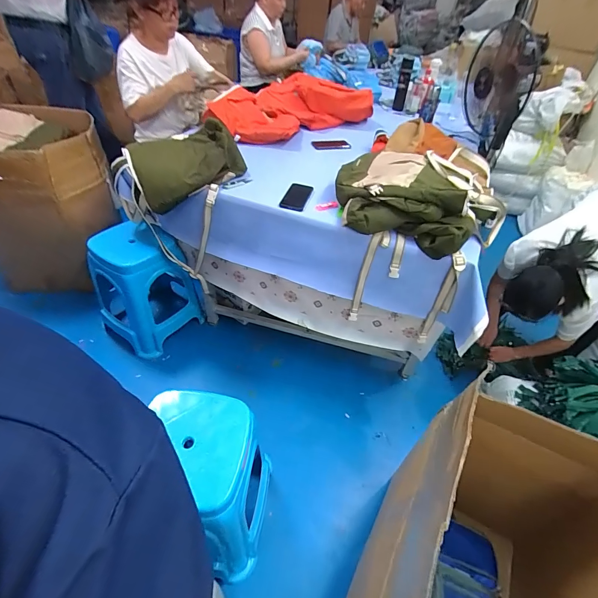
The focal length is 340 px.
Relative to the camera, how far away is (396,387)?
1401 millimetres

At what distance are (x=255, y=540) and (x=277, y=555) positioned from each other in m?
0.14

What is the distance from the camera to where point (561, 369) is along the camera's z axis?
3.807 feet

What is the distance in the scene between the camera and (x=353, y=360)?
4.725 feet

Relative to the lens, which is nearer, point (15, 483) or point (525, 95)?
point (15, 483)

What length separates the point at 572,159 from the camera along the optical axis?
208.7 centimetres

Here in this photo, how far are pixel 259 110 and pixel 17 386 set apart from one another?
1430mm

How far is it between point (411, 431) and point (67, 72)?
7.041 ft

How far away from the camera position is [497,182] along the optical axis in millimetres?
2310

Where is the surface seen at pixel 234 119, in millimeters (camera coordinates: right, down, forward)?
(-247, -683, 1292)

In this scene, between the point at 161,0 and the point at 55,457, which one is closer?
the point at 55,457

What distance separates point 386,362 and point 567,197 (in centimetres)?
160.0

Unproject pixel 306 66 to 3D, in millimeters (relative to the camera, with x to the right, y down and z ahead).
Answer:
(37, -1205, 1756)

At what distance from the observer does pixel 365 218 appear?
92.1cm

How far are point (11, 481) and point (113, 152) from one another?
2.39m

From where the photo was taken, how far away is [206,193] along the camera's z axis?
1.04 metres

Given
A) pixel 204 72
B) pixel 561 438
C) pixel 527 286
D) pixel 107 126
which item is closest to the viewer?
pixel 561 438

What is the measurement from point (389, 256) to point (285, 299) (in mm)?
427

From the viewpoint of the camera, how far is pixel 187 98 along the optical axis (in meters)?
1.33

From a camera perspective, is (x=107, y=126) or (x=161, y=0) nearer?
(x=161, y=0)

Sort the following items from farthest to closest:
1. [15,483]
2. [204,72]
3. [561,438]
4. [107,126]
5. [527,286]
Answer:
[107,126]
[204,72]
[527,286]
[561,438]
[15,483]

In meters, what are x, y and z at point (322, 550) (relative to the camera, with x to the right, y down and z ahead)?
(0.074, 0.780, 1.053)

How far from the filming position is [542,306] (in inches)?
41.95
